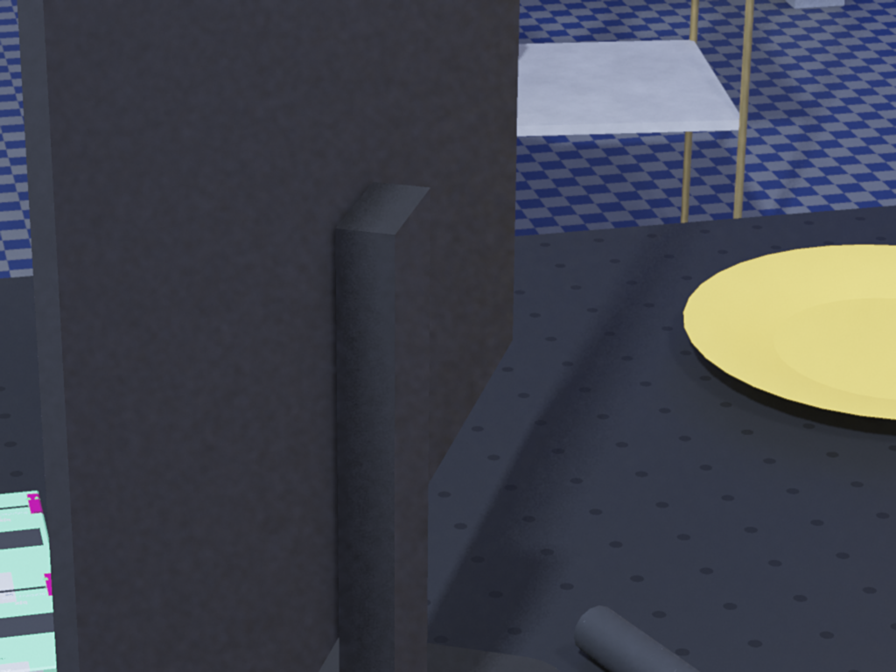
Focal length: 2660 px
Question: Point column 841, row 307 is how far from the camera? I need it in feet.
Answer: 6 ft

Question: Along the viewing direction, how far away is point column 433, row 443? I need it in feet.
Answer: 4 ft

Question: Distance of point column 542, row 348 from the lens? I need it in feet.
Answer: 5 ft

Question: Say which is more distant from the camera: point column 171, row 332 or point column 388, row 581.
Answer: point column 388, row 581

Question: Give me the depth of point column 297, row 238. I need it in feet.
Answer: 3 ft

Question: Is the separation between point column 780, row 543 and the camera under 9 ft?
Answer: yes

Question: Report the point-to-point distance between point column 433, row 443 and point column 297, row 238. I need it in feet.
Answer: 1 ft

